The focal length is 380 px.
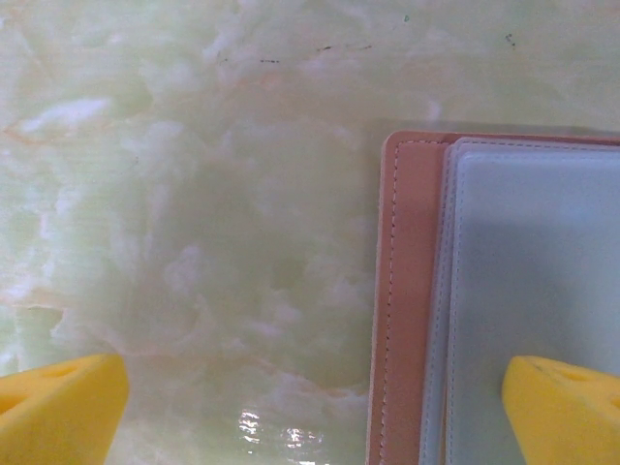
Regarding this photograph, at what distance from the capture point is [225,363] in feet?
0.360

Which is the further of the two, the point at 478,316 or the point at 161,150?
the point at 161,150

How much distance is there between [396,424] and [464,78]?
9.7cm

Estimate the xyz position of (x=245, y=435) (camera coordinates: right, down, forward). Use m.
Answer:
(-0.019, 0.058, 0.108)

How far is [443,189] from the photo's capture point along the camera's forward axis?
0.312 feet

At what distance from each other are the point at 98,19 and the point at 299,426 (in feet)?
0.451

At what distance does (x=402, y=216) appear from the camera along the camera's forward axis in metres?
0.103

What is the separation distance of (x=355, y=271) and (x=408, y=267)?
0.015 m

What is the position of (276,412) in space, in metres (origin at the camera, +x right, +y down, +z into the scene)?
(-0.010, 0.051, 0.108)

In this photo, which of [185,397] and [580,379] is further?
[185,397]

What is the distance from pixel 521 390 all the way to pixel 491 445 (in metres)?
0.023

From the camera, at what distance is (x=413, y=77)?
107 mm

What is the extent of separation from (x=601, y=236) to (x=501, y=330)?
3.2 cm

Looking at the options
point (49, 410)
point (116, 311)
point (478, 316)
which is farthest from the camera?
point (116, 311)

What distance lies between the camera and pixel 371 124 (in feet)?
0.353

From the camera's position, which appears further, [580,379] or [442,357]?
[442,357]

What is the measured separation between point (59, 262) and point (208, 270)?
0.159 ft

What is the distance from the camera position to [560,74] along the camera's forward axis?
102 mm

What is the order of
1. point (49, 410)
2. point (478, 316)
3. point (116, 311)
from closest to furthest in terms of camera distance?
1. point (49, 410)
2. point (478, 316)
3. point (116, 311)

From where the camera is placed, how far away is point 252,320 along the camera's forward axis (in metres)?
0.109

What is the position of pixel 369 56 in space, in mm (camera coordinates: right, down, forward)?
(17, -50, 108)

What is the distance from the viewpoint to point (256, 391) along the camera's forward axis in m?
0.109

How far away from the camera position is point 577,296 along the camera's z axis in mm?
91
